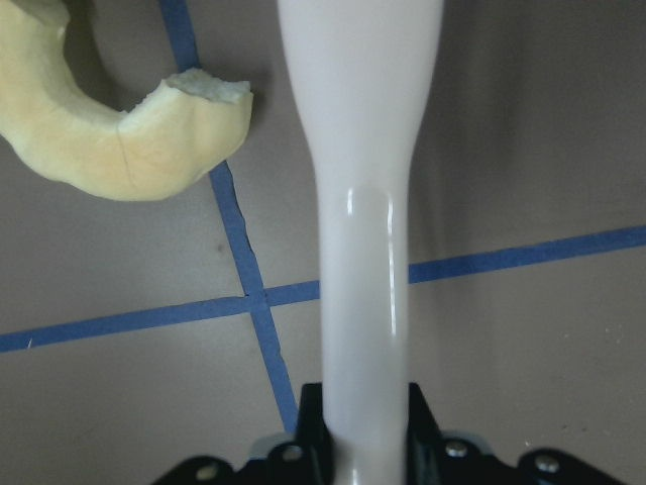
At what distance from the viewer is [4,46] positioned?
0.496 feet

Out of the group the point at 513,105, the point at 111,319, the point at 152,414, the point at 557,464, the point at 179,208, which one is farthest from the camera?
the point at 152,414

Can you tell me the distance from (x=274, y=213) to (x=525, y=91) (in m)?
0.11

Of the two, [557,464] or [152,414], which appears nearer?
[557,464]

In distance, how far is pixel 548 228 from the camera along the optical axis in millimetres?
202

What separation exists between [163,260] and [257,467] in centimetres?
12.6

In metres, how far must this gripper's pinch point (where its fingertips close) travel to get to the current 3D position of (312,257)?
0.07

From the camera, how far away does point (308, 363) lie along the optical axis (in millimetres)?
234

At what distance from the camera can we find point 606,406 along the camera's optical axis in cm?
23.9

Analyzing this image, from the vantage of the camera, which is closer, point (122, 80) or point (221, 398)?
point (122, 80)

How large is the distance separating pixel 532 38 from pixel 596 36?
2.3 centimetres

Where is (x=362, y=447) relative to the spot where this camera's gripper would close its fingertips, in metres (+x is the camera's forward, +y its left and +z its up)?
(-0.041, 0.002, 0.006)

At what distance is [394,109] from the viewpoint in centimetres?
11.2

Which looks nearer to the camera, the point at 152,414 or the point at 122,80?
the point at 122,80

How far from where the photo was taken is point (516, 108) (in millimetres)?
183

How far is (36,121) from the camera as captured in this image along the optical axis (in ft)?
0.53

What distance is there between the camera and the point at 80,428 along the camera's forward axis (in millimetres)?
255

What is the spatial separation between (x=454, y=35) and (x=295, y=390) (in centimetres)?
17.8

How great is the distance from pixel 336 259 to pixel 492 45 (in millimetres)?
113

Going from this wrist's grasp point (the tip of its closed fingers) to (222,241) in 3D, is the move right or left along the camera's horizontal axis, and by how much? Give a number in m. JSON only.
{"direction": "left", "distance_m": 0.058}

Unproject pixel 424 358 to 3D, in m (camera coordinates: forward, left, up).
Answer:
(0.230, -0.049, -0.056)

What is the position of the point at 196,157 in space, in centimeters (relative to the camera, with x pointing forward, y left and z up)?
(17.0, 4.6, 3.2)

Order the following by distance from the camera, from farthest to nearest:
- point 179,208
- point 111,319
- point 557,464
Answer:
point 111,319 > point 179,208 > point 557,464

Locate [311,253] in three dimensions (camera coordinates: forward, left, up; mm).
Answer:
(210, 6, -4)

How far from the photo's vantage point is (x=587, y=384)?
0.23 metres

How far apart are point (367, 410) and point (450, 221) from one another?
0.353ft

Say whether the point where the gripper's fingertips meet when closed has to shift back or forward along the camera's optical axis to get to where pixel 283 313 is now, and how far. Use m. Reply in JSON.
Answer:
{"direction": "forward", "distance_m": 0.062}
